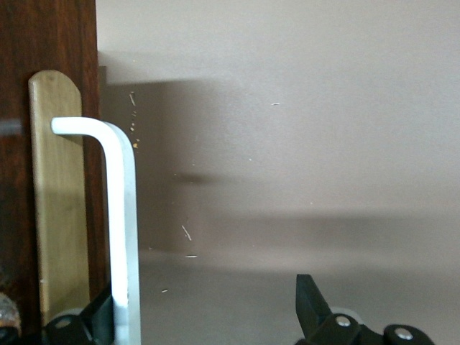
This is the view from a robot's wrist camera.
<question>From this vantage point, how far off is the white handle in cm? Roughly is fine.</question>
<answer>The depth is 12 centimetres.</answer>
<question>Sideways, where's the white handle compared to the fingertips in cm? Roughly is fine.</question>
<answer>4 centimetres left to line up with the white handle.</answer>
